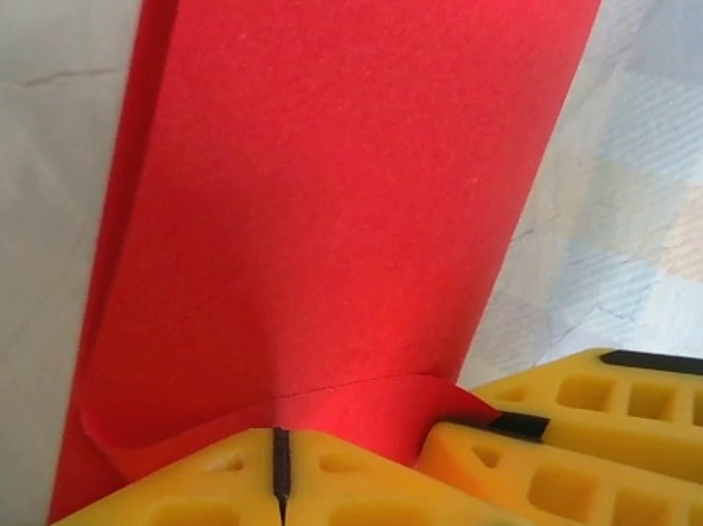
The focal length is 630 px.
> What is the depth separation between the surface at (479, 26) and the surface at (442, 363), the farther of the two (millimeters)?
Depth difference is 35mm.
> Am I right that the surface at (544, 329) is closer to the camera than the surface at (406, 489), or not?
No
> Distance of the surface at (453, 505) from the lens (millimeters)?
The depth is 71mm.
